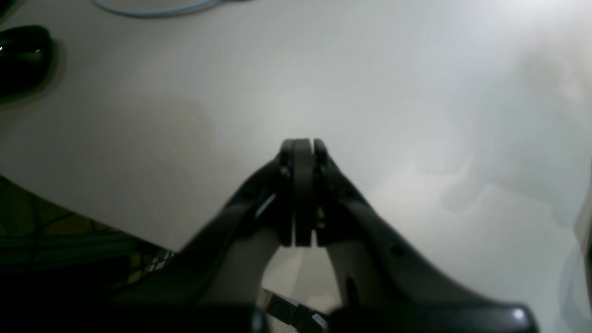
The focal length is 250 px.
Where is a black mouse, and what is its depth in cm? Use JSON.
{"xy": [23, 60], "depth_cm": 24.2}
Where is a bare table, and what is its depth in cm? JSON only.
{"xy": [370, 93], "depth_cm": 21.2}
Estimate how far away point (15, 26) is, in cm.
27.0
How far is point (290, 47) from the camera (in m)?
0.23
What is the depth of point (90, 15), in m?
0.26
